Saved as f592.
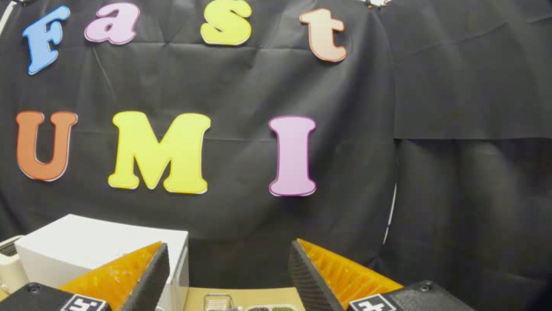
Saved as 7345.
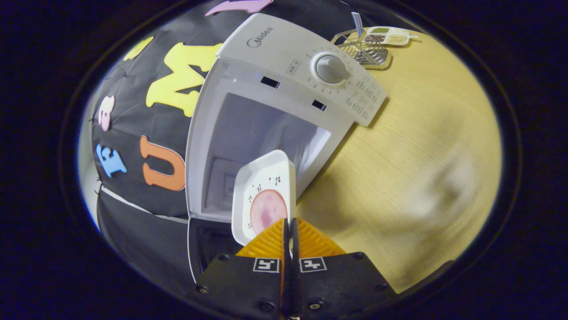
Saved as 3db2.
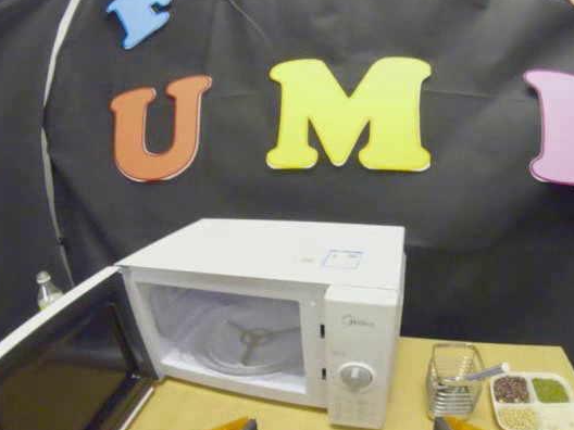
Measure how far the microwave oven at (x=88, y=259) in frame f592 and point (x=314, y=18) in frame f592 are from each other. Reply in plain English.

Between the microwave oven at (x=88, y=259) in frame f592 and point (x=314, y=18) in frame f592, the distance is 121.7 cm.

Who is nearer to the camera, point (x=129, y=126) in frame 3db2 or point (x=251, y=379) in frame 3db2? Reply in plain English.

Of point (x=129, y=126) in frame 3db2 and point (x=251, y=379) in frame 3db2, the shallower in depth is point (x=251, y=379) in frame 3db2.

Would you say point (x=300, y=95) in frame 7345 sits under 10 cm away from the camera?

no

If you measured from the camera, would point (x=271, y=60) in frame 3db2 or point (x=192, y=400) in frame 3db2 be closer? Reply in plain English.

Measured from the camera, the closer of point (x=271, y=60) in frame 3db2 and point (x=192, y=400) in frame 3db2 is point (x=192, y=400) in frame 3db2.

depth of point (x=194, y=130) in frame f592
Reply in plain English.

Point (x=194, y=130) in frame f592 sits 80.1 cm from the camera.

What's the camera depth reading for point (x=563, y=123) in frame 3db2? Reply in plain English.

Relative to the camera, point (x=563, y=123) in frame 3db2 sits at a depth of 55.4 cm.

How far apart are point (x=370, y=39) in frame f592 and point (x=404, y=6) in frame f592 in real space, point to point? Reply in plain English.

The direct distance between point (x=370, y=39) in frame f592 and point (x=404, y=6) in frame f592 works out to 28.3 cm.

